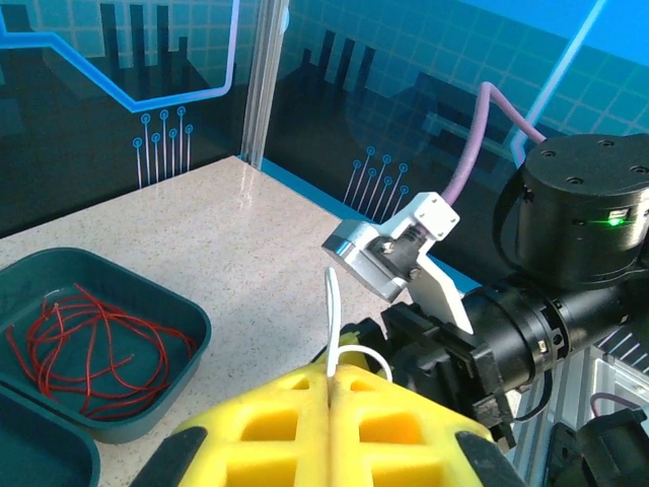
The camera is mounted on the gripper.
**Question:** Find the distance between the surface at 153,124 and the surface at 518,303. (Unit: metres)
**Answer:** 0.655 metres.

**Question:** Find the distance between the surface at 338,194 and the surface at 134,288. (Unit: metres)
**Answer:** 0.483 metres.

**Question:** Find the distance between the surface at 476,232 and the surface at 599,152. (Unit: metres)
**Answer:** 0.546 metres.

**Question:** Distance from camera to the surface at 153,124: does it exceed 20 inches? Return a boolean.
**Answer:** True

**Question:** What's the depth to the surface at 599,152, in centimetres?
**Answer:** 19.0 centimetres.

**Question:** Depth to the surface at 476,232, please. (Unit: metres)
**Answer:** 0.716 metres.

